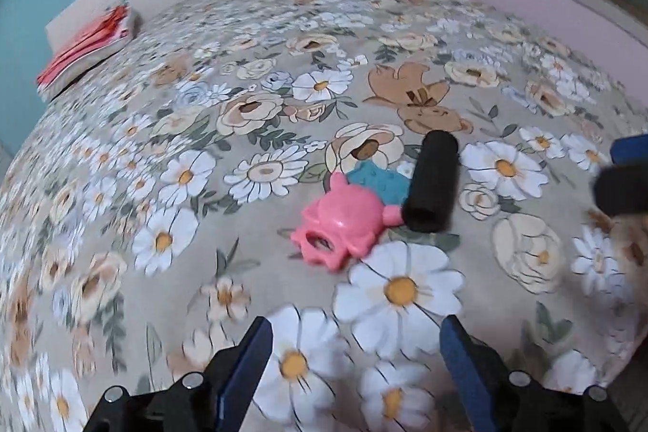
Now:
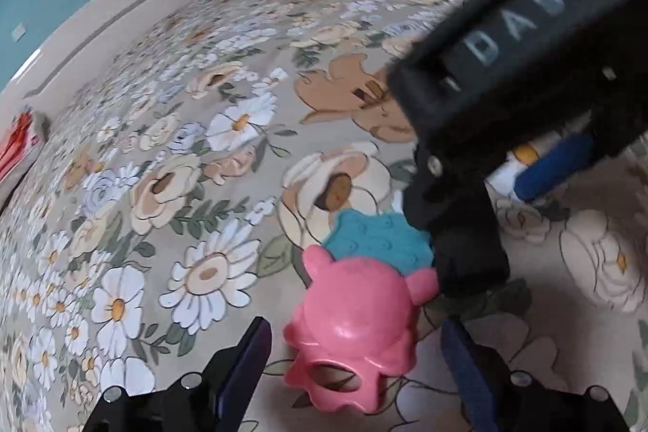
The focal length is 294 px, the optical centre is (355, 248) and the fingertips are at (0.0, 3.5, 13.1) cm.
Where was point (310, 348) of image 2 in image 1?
[313, 223]
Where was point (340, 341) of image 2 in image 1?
[332, 225]
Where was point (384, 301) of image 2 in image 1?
[366, 211]
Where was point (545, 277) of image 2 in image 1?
[474, 240]
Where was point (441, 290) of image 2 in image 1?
[404, 222]
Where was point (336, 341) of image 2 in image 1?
[330, 224]
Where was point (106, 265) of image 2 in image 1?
[187, 146]
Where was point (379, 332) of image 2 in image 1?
[356, 227]
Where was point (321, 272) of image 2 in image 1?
[338, 187]
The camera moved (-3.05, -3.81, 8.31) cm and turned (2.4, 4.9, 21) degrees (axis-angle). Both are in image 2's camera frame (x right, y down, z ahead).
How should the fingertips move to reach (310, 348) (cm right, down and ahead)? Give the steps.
Match in image 1: (313, 223)
Lens distortion: small
Without the rotation = (313, 223) rotated by (-2.4, -4.9, -21) degrees = (284, 256)
Disparity in y = 256 - 348 = -92 px
Pixels from centre = 256 - 248 = 8 px
Depth = (focal length * move down - pixels from centre * move ahead) / disparity = (294 * (-3.81) - 8 * 8.31) / (-92) = (-1120.14 - 66.48) / (-92) = -1186.62 / (-92) = 12.9 cm
Right of the camera ~ -2.1 cm
Down from the camera ~ 4.6 cm
From the fingertips = (right, down, depth) - fingertips = (-2.1, 4.6, 12.9) - (0.0, 3.5, 13.1) = (-2.1, 1.1, -0.2) cm
Would closing now pinch that exact spot? maybe
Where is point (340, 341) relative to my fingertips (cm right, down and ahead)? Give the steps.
Match in image 1: (332, 225)
Lens distortion: small
Without the rotation = (332, 225) rotated by (-2.4, -4.9, -21) degrees = (303, 251)
Disparity in y = 251 - 341 = -90 px
Pixels from centre = 251 - 248 = 3 px
Depth = (focal length * move down - pixels from centre * move ahead) / disparity = (294 * (-3.81) - 3 * 8.31) / (-90) = (-1120.14 - 24.93) / (-90) = -1145.07 / (-90) = 12.7 cm
Right of the camera = (x - centre x) * depth / focal length = (340 - 355) * 12.7 / 294 = -0.6 cm
Down from the camera = (y - centre y) * depth / focal length = (341 - 248) * 12.7 / 294 = 4.0 cm
From the fingertips = (right, down, depth) - fingertips = (-0.6, 4.0, 12.7) - (0.0, 3.5, 13.1) = (-0.6, 0.5, -0.4) cm
Would closing now pinch that exact spot? yes
